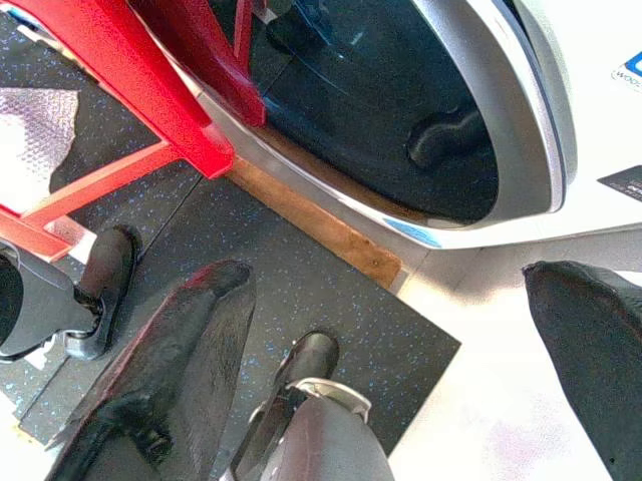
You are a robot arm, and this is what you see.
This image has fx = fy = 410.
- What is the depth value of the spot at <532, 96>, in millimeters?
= 176
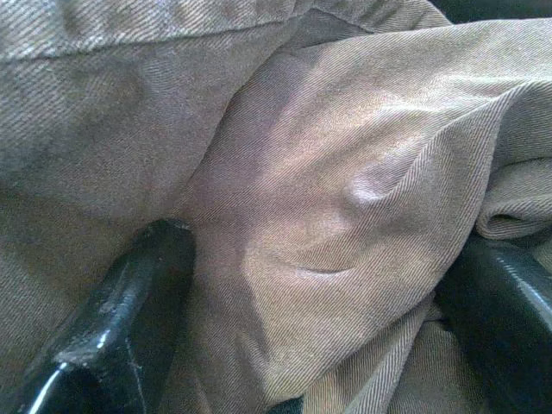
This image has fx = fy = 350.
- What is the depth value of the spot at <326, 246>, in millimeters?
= 81
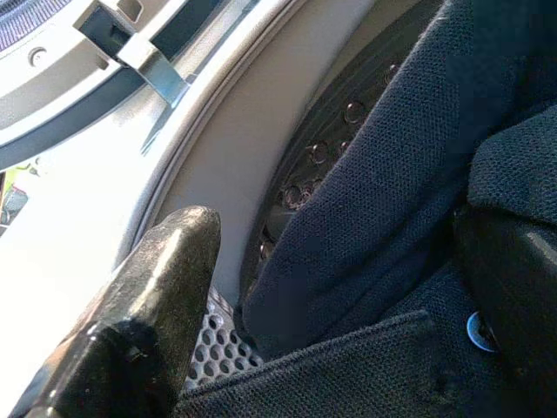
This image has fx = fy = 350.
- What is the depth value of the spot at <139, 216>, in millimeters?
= 171
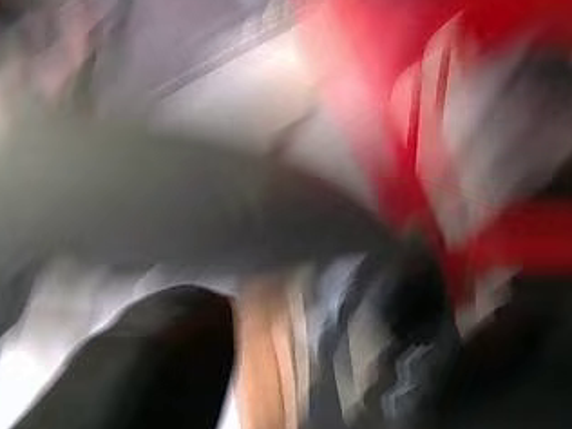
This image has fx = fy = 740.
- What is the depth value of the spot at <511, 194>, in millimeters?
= 851
